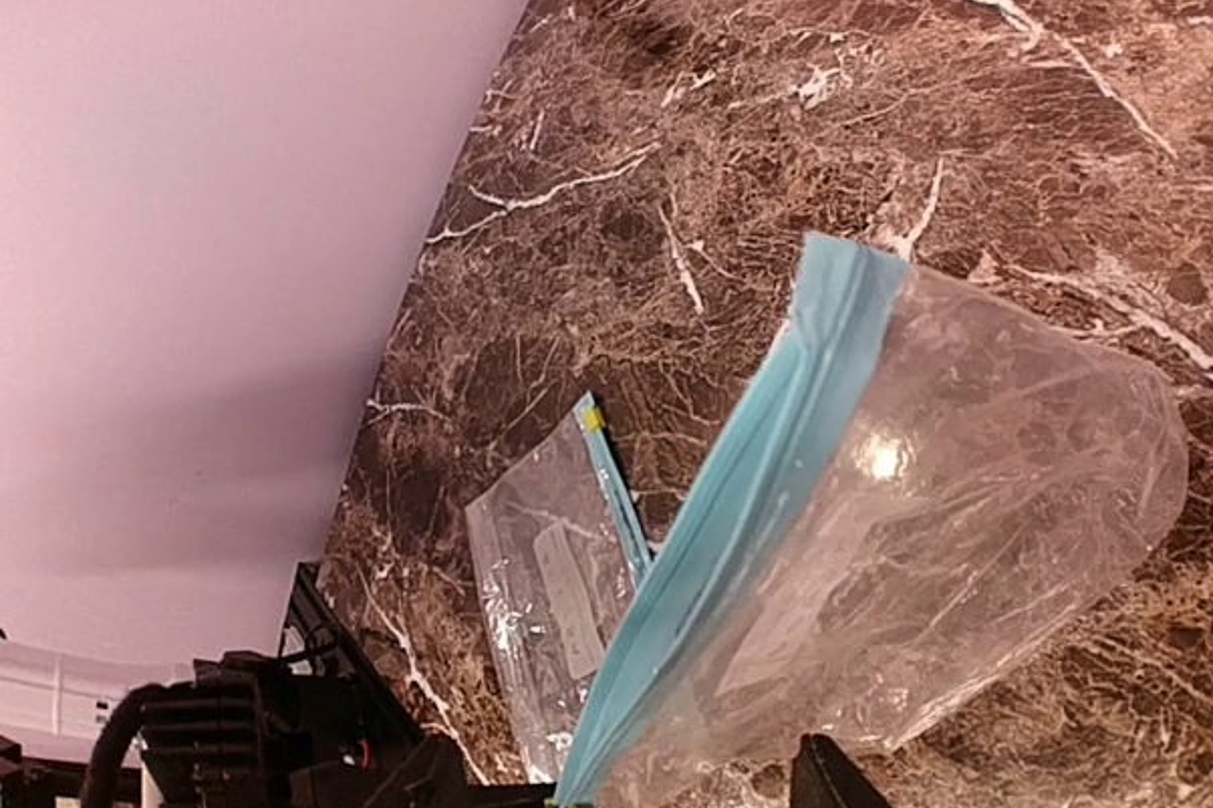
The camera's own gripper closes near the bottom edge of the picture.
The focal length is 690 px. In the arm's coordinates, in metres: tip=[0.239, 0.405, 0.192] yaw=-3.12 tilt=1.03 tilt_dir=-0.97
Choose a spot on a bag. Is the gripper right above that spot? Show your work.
Bag: pixel (557, 539)
Going straight down, the gripper lands at: (958, 689)
Error right in the image ≈ -0.215 m
Error up in the image ≈ 0.086 m
Image right, in the arm's axes = (cos(yaw), sin(yaw)) = (cos(-3.12), sin(-3.12)) = (-1.000, -0.022)
Image up, in the arm's axes = (-sin(yaw), cos(yaw)) = (0.022, -1.000)
Move = error right * image right + error up * image up = -0.215 * (-1.000, -0.022) + 0.086 * (0.022, -1.000) = (0.217, -0.081) m
Goal = tip + move = (0.239, 0.405) + (0.217, -0.081) = (0.456, 0.324) m
Distance to move = sqrt(0.217^2 + (-0.081)^2) = 0.232 m
Lined up (within 0.02 m)? 0.232 >= 0.02, so no
